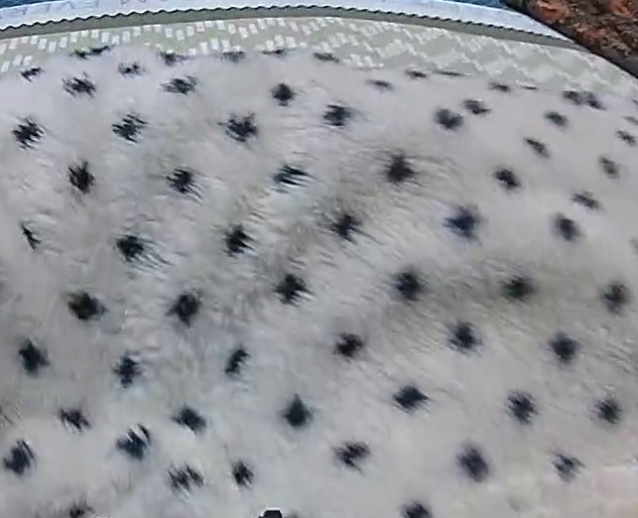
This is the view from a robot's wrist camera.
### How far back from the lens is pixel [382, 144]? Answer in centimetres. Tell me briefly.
17 cm from the camera.

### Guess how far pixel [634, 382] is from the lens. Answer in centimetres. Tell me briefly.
Maybe 16 cm.

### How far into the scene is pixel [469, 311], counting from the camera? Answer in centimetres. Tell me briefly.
16 cm or so.

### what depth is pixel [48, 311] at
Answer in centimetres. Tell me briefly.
Estimated at 14 cm.

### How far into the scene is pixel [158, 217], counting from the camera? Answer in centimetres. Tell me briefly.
Somewhere near 16 cm.

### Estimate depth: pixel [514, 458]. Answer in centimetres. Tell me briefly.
The depth is 15 cm.

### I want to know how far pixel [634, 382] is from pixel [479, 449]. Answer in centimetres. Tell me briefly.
Straight line: 5 cm.

